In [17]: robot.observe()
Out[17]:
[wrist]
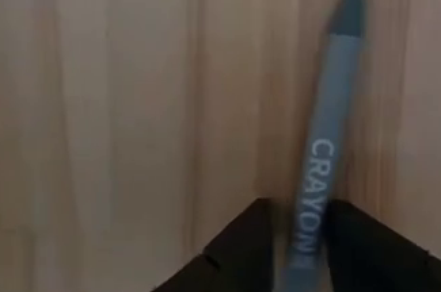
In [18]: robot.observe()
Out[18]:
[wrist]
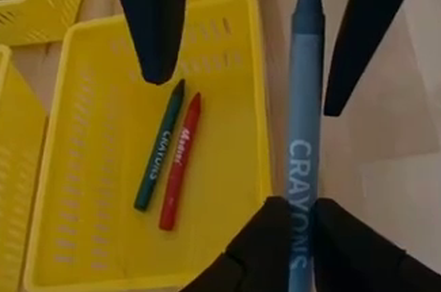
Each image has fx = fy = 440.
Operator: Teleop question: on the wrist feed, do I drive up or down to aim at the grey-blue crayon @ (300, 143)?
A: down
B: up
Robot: B: up
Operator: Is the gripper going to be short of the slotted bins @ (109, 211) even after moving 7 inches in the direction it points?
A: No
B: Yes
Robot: A: No
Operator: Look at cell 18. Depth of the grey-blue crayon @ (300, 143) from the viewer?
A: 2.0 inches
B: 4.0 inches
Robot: B: 4.0 inches
